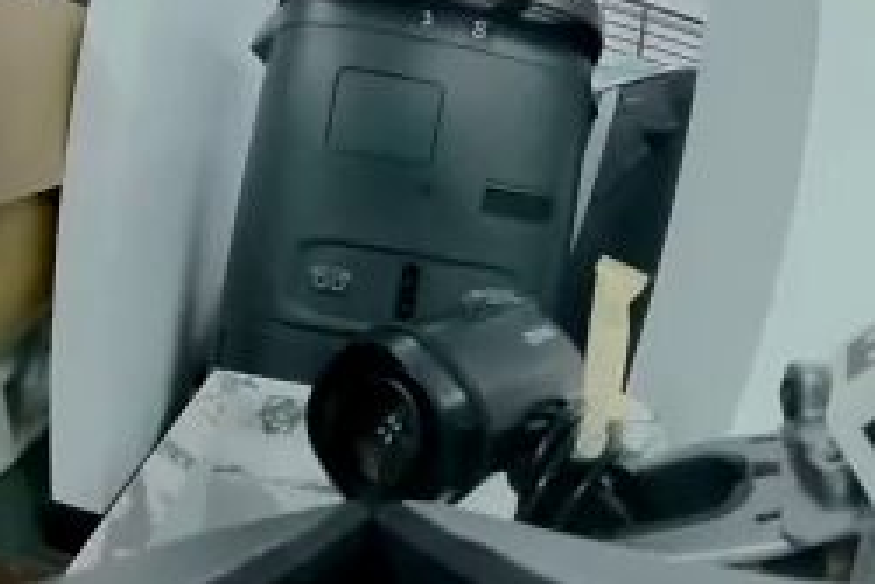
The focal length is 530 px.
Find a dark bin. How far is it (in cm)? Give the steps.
Position in the image: (428, 190)
Opposite edges: (250, 148), (580, 190)
Apparent span = √((580 - 250)² + (190 - 148)²) = 333 px
Real span ≈ 52.1 cm
Depth = focal length × real span / apparent span = 530 × 52.1 / 333 = 82.9 cm
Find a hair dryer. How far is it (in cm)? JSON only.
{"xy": [442, 400], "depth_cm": 16.1}
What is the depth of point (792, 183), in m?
0.46
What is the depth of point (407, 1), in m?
0.72
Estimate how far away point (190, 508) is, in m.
0.33
